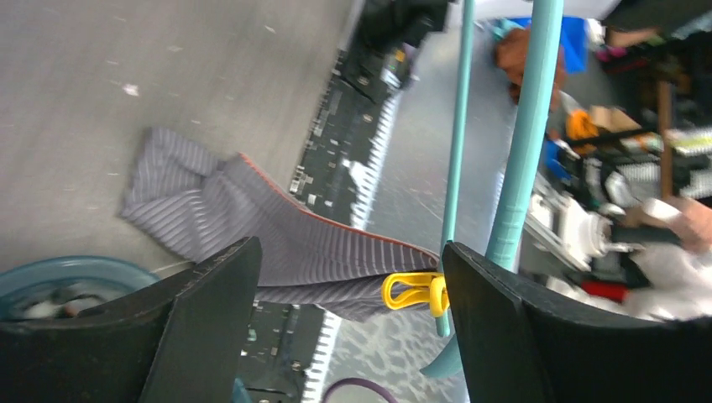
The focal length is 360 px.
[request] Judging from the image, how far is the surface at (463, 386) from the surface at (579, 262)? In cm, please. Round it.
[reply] 53 cm
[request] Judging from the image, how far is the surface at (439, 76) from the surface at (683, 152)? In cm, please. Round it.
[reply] 273 cm
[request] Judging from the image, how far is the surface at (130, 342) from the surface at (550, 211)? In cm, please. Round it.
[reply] 105 cm
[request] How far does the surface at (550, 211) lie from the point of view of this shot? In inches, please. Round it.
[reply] 38 in
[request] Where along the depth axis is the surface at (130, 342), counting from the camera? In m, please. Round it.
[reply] 0.06 m
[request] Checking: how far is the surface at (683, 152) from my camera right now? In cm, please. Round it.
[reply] 245 cm
